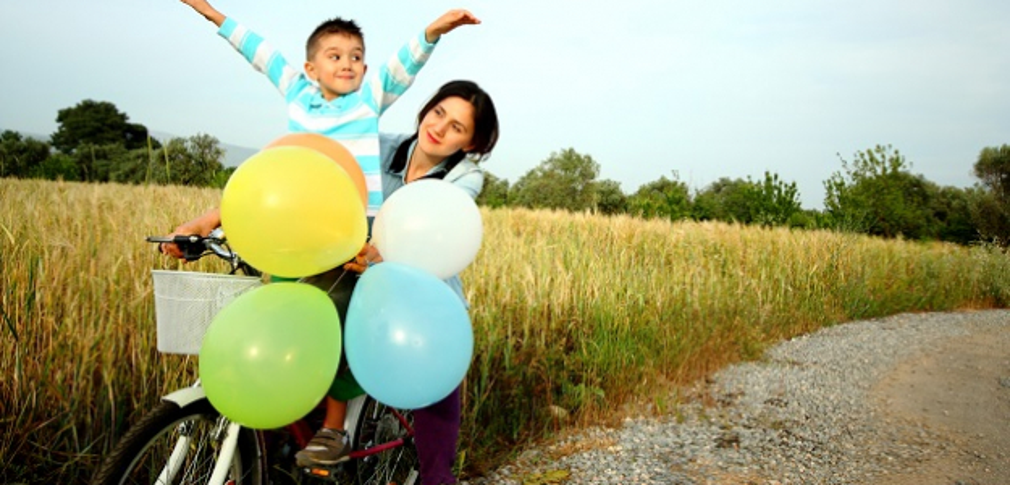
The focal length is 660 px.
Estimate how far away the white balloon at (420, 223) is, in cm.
181.7
